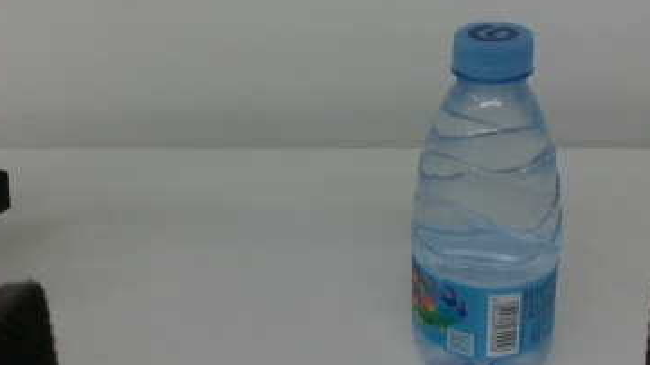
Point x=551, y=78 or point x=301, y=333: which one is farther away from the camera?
point x=551, y=78
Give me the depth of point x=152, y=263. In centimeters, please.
48.4
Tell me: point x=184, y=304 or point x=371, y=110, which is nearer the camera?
point x=184, y=304
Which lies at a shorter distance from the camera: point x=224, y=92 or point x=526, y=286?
point x=526, y=286
